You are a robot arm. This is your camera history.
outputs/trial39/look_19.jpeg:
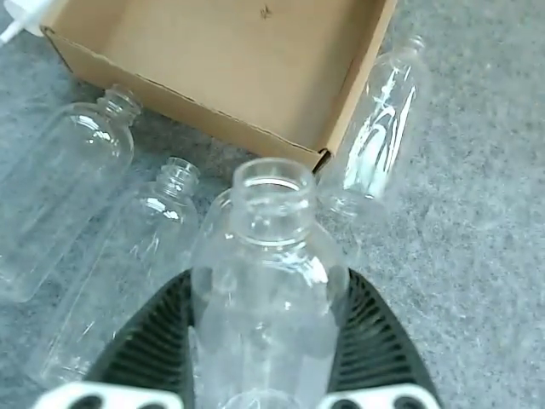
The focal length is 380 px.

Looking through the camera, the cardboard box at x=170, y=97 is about 8 in away.
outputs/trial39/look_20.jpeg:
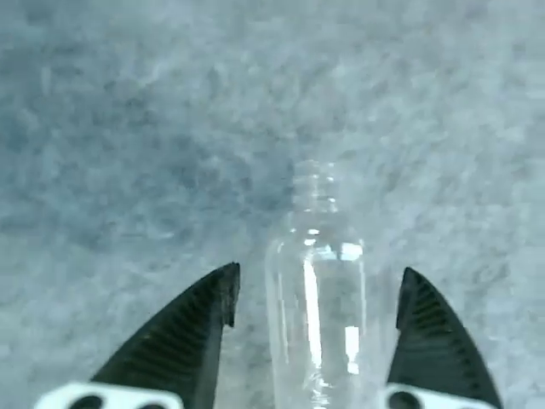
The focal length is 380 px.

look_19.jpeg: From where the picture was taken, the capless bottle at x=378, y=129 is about 9 in away.
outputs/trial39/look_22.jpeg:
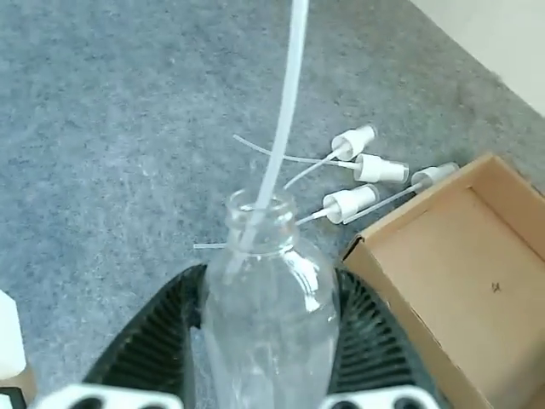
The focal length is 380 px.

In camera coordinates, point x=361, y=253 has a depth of 10 in.
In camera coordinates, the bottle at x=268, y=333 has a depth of 5 in.
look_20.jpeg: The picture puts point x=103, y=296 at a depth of 5 in.
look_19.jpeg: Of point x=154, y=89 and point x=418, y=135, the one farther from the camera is point x=418, y=135.
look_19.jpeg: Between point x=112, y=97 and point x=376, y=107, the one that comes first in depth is point x=112, y=97.
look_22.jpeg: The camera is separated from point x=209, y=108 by 13 in.
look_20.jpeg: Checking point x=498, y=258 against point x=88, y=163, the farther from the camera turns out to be point x=498, y=258.
